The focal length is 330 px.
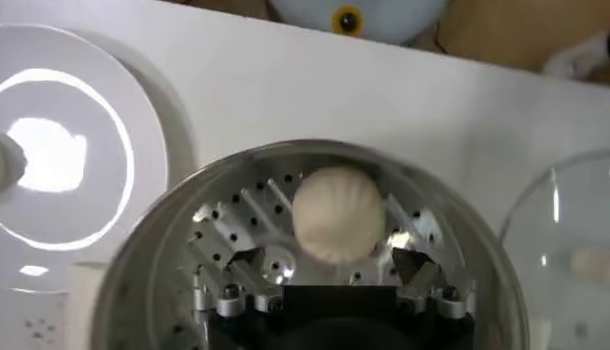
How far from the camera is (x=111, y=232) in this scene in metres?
0.428

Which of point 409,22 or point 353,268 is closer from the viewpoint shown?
point 353,268

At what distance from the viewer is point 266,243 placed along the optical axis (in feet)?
0.929

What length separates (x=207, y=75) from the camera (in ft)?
1.362

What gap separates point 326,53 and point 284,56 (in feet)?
0.170

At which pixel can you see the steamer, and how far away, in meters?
(157, 241), 0.273 meters

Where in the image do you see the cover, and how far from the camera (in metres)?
(584, 221), 0.428 metres

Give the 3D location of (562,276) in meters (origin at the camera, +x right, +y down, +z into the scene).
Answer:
(0.347, 0.137, 0.433)

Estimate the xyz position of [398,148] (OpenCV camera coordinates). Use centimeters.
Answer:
(11.9, -3.4, 42.2)

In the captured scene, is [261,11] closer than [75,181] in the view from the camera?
No

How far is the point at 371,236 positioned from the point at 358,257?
1.9cm

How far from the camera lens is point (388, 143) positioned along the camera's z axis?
0.422m

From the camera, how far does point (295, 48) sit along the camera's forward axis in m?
0.412

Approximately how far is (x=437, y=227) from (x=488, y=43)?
1131 millimetres

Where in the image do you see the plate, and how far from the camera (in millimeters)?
[78, 120], 417 millimeters

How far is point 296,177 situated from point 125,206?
0.874ft

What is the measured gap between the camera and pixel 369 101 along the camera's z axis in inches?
16.48

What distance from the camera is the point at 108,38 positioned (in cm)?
41.1

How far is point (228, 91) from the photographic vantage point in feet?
1.367

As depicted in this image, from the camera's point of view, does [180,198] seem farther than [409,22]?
No
